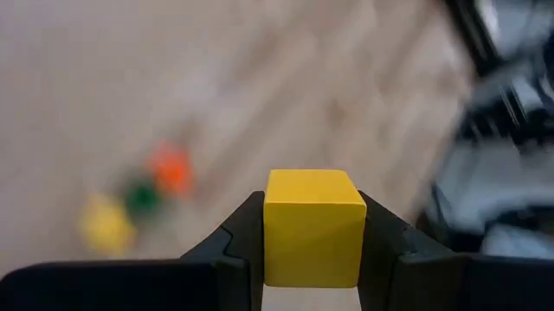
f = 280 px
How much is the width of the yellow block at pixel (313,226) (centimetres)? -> ~2.9 cm.
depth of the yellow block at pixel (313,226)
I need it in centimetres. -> ~8.0 cm.
